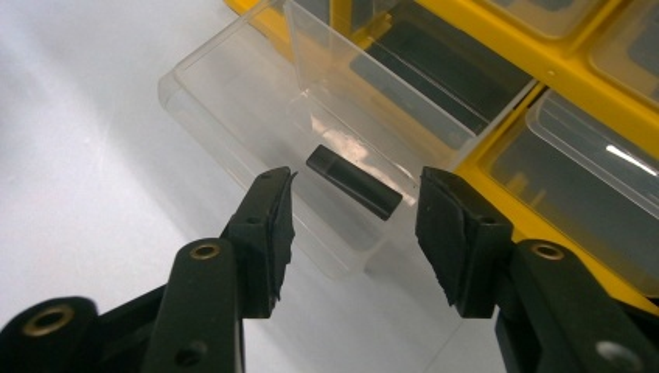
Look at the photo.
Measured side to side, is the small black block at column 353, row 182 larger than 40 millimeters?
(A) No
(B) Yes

A

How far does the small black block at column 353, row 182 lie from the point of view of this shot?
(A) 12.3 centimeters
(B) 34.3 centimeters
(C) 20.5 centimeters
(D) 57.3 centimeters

C

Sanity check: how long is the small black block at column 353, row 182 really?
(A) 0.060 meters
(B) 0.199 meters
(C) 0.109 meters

A

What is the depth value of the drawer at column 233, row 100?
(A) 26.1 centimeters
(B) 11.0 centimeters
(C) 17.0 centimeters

A

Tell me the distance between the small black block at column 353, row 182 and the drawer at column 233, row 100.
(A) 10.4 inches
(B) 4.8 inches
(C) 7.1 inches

B

